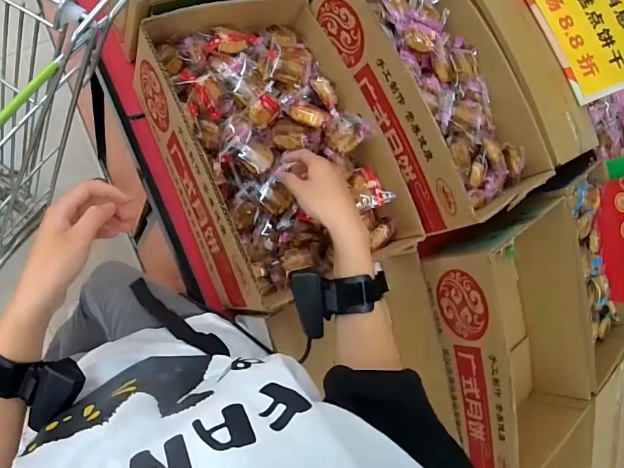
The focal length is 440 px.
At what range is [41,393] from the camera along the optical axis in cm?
28.2

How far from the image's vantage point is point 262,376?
26.4cm

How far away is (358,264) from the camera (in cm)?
42.3

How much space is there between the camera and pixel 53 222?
0.30 metres

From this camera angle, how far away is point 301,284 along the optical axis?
0.44m

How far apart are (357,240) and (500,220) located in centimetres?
35.2

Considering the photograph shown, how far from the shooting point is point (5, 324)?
27.0 centimetres

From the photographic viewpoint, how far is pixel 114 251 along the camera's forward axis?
1.22 meters

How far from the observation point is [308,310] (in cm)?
44.4

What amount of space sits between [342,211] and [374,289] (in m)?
0.08

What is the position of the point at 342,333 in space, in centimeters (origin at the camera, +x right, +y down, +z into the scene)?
(3.4, 9.8, 43.1)

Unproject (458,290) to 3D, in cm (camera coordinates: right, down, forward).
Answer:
(21.9, 7.5, 60.6)

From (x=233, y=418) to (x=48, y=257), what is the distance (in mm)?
194

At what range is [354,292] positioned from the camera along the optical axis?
1.392ft

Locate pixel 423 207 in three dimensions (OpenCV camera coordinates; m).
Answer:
(0.160, -0.038, 0.602)
